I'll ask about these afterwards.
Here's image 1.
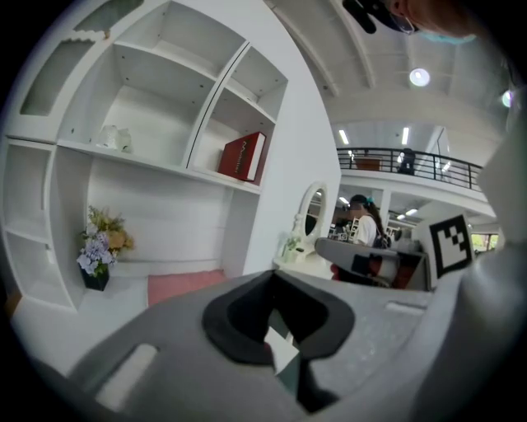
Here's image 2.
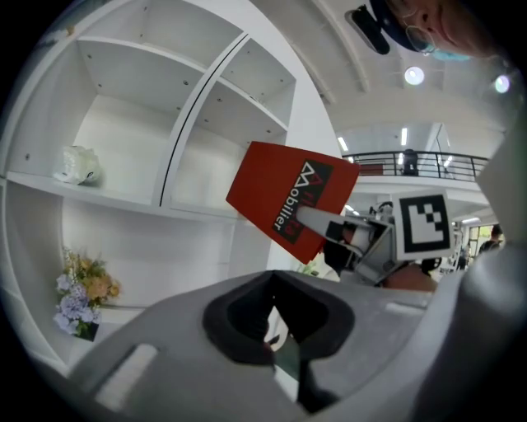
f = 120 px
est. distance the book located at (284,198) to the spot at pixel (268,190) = 3.6cm
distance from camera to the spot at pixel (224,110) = 30.4cm
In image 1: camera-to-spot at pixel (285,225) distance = 107.8cm
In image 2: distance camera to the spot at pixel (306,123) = 83.0cm
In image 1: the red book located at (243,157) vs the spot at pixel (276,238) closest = the red book located at (243,157)
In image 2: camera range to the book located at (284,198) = 20.1cm
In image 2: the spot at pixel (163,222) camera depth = 35.3cm
